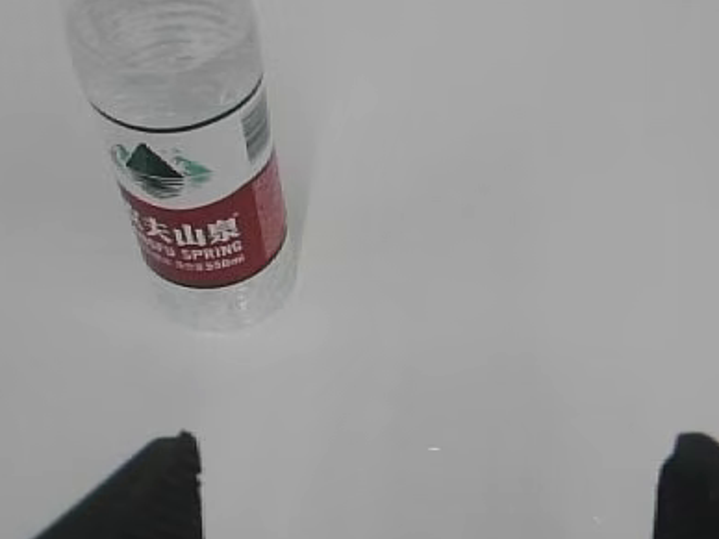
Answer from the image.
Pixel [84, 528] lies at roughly 4 in from the camera.
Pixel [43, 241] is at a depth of 17 in.
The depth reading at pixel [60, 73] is 20 in.
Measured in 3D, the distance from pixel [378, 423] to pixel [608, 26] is 12 in.
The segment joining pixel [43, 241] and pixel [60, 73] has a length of 5 in.
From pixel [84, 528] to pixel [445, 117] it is 16 in.
